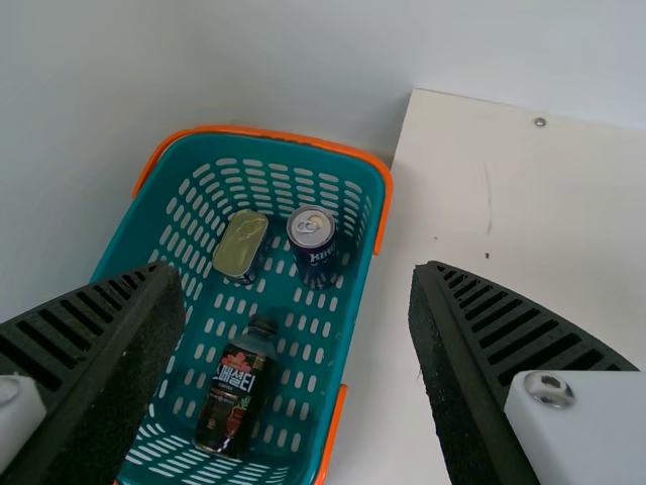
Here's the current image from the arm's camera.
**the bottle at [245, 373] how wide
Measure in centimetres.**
About 7 centimetres across.

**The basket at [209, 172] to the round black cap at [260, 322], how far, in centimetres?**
Straight line: 21 centimetres.

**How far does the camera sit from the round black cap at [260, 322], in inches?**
The camera is 20 inches from the round black cap at [260, 322].

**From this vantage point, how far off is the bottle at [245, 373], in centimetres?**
Looks like 47 centimetres.

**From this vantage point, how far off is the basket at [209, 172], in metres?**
0.52 metres.

